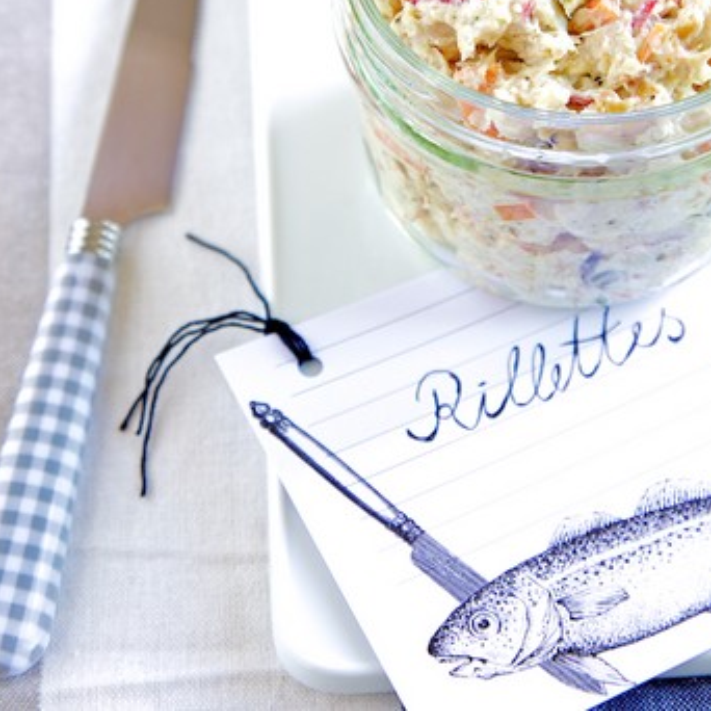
I'm curious how wide the black string @ [194, 337] is. I need it in m. Digits only.
0.041

